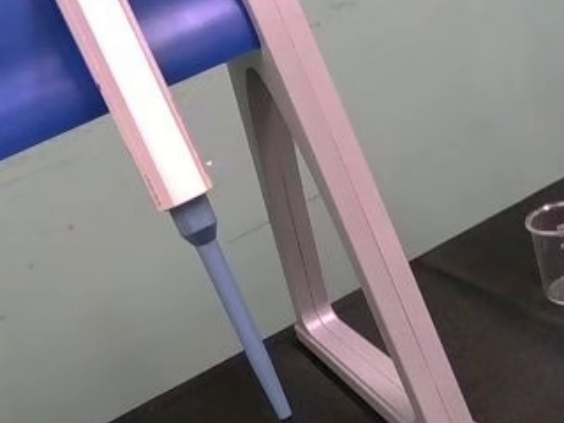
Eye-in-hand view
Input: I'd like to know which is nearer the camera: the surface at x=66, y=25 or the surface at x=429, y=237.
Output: surface at x=66, y=25
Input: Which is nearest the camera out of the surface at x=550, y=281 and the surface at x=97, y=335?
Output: surface at x=550, y=281
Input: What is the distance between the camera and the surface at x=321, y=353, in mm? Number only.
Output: 393
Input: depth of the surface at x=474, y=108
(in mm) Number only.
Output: 806
